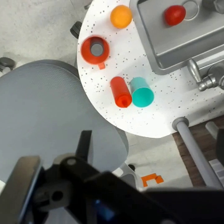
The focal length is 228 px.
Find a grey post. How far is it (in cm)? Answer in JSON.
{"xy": [194, 149], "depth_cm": 48.6}
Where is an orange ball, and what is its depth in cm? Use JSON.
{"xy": [121, 16], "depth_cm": 41.6}
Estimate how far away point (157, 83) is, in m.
0.521
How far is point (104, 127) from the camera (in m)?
0.695
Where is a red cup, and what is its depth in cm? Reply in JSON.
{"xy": [88, 51], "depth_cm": 43.6}
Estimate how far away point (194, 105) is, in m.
0.553
